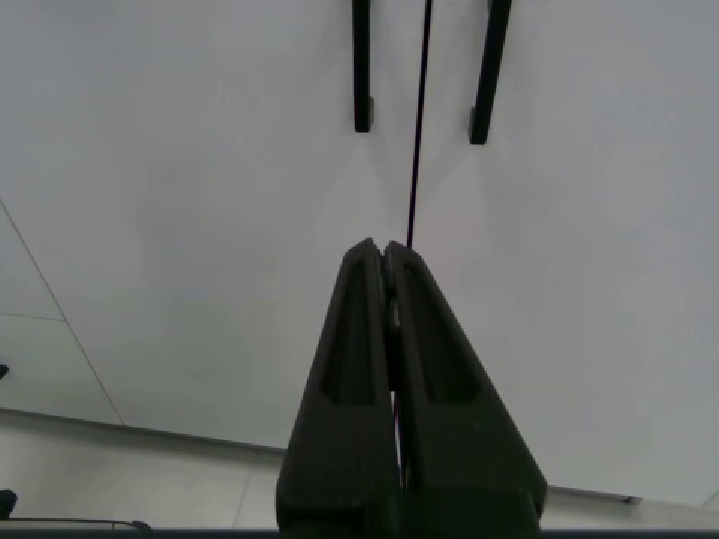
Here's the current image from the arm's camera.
Hey, which is nearer the camera, the spot at (x=508, y=231) or the spot at (x=584, y=369)?
The spot at (x=508, y=231)
does the spot at (x=181, y=198) exceed 40 in in distance from the camera
(yes/no)
No
Please tell me the depth of the spot at (x=487, y=271) as seen from the camera. (Unit: inches) Roughly is fine.
17 in
The spot at (x=202, y=310) vs the spot at (x=149, y=123): is the first one farther from the camera? (yes/no)
Yes
Please determine how far apart the spot at (x=584, y=369) and the spot at (x=181, y=198) are. (Unit: inches) Roughly is fine.
16 in
Estimate the distance from the camera to the spot at (x=429, y=154). (Unit: inches) Roughly is fine.
14 in
How far would I have to move to get from the spot at (x=429, y=154) to the spot at (x=149, y=123) in a straight line? (Unit: inches) Roughly is fine.
8 in
